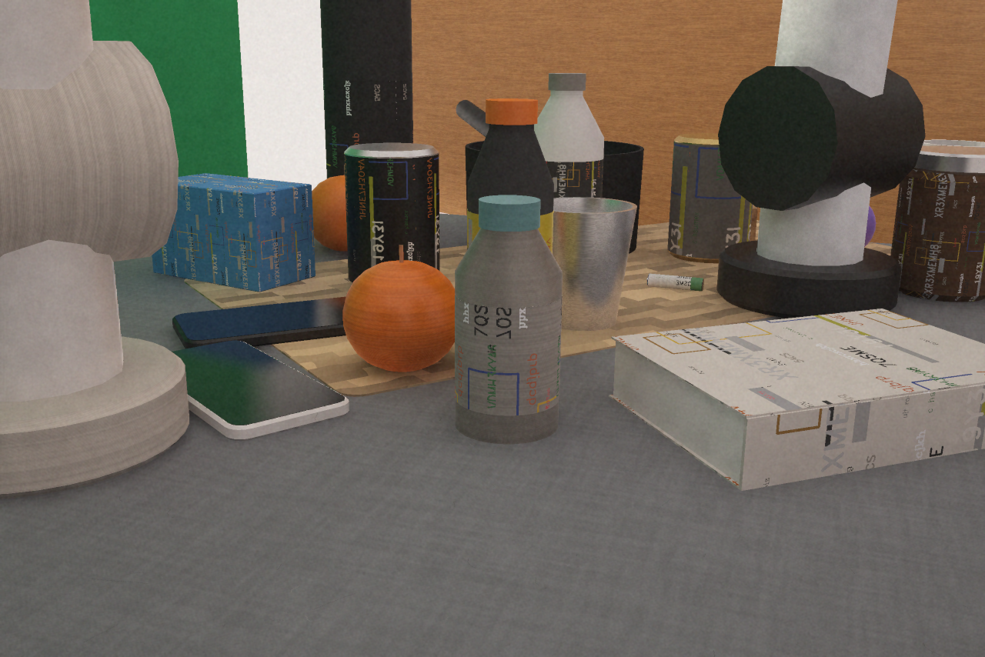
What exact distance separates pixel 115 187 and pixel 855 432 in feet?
1.14

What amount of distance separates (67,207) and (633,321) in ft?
1.30

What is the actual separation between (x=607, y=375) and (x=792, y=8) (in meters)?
0.30

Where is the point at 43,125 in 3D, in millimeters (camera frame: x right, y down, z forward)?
(-185, -84, 401)

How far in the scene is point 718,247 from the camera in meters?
0.87

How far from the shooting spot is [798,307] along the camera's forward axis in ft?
2.27

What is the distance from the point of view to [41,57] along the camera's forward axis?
0.40 m

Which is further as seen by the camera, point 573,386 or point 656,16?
point 656,16

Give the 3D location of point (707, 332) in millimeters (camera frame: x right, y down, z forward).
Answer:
(120, 2, 544)

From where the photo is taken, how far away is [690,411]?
46.7 centimetres

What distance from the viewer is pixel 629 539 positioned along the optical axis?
386 millimetres

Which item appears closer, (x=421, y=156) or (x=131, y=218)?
(x=131, y=218)

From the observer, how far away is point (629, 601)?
0.34m

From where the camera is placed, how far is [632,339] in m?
0.53

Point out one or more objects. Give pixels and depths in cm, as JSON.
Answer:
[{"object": "box", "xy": [240, 232], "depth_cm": 75.6}]

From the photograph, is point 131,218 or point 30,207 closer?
point 30,207

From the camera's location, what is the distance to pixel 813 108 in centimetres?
65.8

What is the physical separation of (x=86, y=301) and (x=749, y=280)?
1.510 ft
